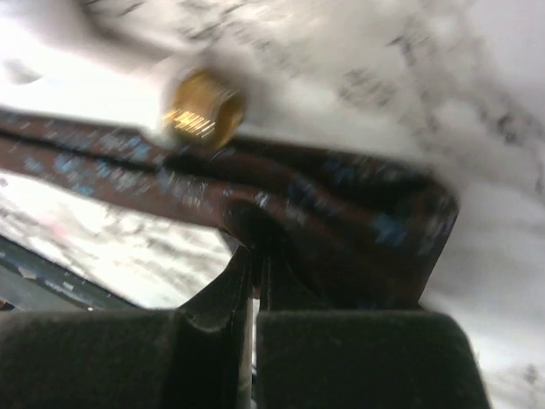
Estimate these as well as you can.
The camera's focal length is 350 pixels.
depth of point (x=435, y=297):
0.141 meters
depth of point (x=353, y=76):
0.091 meters
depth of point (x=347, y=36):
0.084 meters
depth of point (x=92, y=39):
0.109 meters
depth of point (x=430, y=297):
0.142 meters
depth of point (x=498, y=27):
0.070 meters
